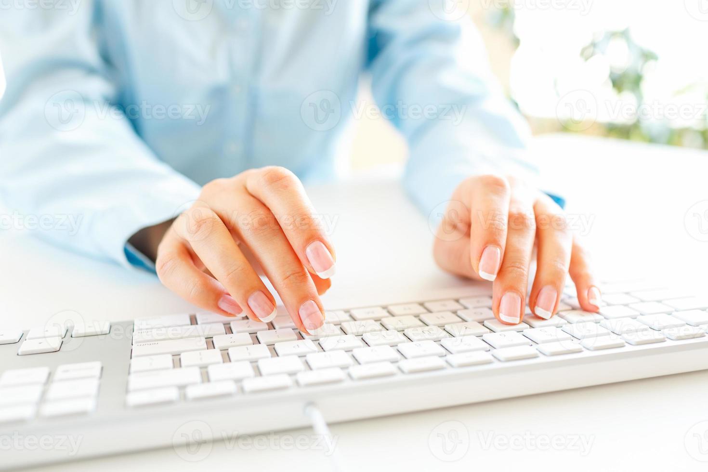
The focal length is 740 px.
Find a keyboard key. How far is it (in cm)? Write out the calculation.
Pixel: (178, 333)
Endpoints: (133, 337), (223, 328)
Size in the image = √((223 − 133)² + (337 − 328)²) = 90 px
Actual size ≈ 4.6 cm
Distance from the camera = focal length × actual size ÷ size in the image = 740 × 4.6 ÷ 90 = 37.8 cm
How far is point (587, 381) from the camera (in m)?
0.358
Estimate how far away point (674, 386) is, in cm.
36.5
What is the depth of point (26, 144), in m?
0.551
